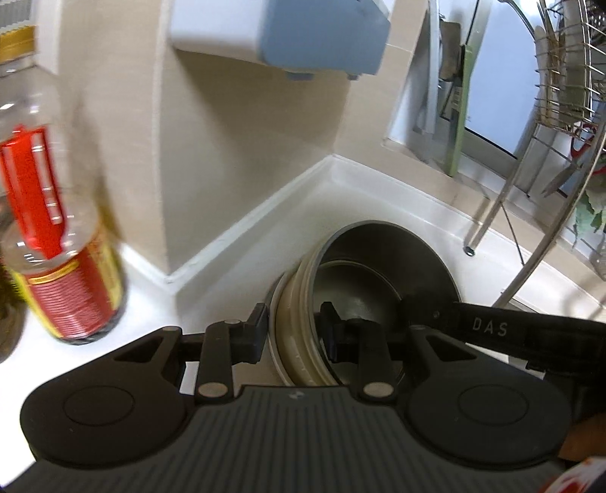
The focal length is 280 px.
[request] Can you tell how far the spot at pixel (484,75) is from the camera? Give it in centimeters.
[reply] Maybe 50.4 centimeters.
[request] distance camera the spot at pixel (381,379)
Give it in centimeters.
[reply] Approximately 6.4 centimeters.
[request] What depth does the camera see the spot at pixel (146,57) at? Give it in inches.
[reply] Somewhere near 5.5 inches.
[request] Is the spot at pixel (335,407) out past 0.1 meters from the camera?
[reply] No
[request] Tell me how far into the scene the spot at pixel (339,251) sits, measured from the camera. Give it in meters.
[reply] 0.188 meters, roughly.
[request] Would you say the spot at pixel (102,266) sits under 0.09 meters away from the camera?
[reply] No
